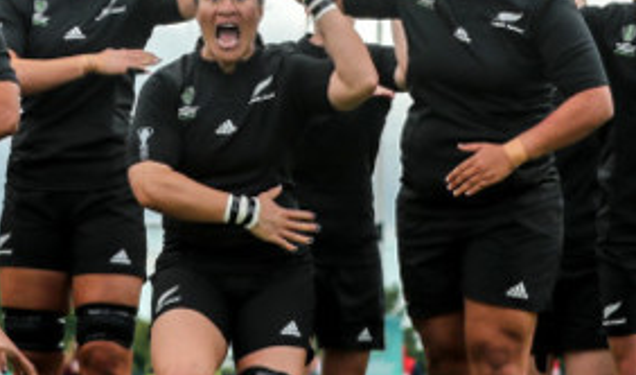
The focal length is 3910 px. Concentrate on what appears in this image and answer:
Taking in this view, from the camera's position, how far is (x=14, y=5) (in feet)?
57.9

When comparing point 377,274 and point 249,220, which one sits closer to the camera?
point 249,220

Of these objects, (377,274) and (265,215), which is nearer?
(265,215)

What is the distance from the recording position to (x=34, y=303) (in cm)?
1698

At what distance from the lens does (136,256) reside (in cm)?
1694

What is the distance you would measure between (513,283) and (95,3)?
350cm

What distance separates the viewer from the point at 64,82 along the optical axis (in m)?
16.7

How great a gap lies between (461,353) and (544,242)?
43.6 inches

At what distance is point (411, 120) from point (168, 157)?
105 centimetres

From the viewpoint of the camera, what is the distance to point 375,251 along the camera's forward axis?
18.2m

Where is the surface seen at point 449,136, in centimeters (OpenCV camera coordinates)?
(50, -19, 1500)

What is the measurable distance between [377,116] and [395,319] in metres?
23.4

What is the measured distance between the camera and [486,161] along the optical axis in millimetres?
14179

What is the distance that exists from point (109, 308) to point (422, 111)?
2019 mm

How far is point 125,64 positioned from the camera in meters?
16.6

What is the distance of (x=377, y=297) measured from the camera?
18.1 m

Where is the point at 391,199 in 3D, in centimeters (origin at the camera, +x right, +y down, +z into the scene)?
(77, 13, 4123)

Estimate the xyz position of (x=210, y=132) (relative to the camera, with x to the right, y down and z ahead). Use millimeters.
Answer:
(-414, -214, 15113)

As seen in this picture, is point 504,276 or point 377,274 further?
point 377,274

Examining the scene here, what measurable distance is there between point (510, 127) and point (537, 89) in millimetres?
221

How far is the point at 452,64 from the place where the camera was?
15.0m
